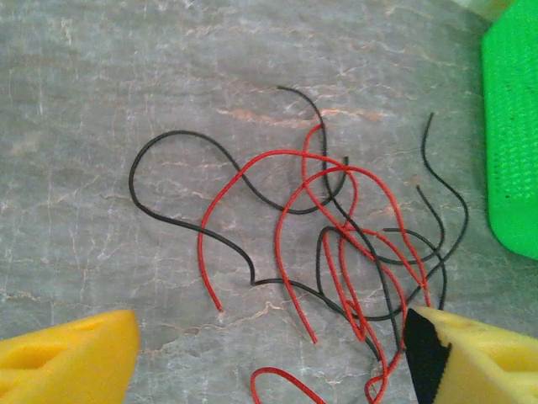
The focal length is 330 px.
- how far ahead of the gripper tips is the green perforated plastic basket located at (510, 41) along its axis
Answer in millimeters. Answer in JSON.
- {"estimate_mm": 345}
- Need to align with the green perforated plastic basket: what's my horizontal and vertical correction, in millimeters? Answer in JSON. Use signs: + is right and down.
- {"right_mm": 269, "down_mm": -74}
